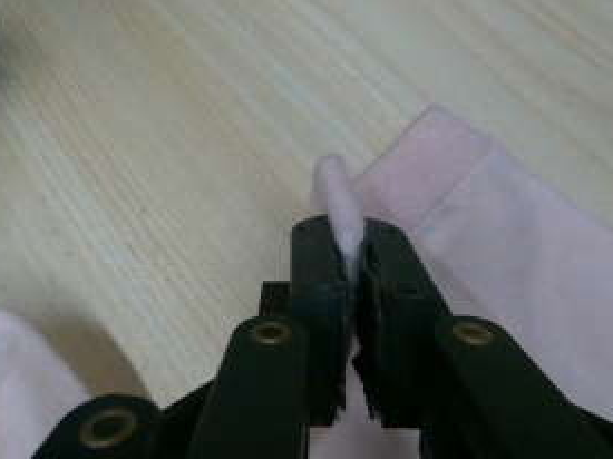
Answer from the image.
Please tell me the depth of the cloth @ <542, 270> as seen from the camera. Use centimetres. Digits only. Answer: 11.7
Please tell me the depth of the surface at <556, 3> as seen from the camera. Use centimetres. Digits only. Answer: 13.3
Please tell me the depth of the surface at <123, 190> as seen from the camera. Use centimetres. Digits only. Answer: 12.7
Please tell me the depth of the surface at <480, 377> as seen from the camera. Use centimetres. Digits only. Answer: 6.1
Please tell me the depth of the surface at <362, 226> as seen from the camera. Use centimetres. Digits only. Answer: 9.6
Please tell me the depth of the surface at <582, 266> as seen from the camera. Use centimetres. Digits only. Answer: 11.7
